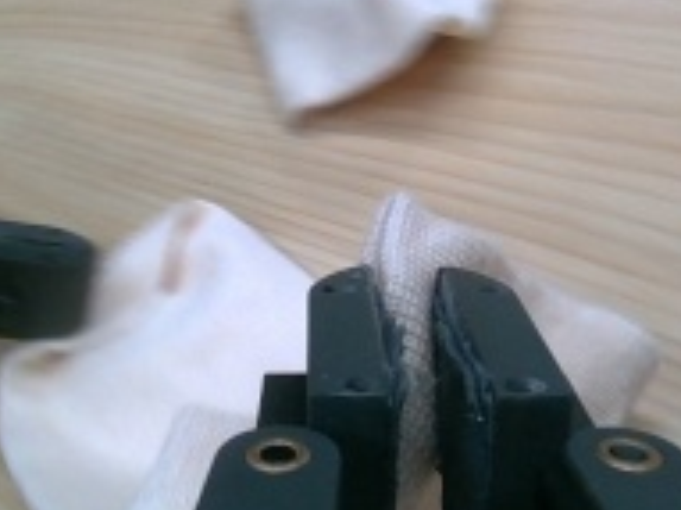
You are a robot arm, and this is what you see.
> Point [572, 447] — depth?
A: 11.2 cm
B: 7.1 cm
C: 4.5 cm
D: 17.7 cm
B: 7.1 cm
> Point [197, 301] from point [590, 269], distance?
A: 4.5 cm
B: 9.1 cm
B: 9.1 cm
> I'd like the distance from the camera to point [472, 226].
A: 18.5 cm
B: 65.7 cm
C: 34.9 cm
A: 18.5 cm
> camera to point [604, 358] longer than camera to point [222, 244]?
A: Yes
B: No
B: No
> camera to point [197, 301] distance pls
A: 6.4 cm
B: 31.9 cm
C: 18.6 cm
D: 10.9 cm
C: 18.6 cm
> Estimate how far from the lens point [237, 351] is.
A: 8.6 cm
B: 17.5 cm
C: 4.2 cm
B: 17.5 cm
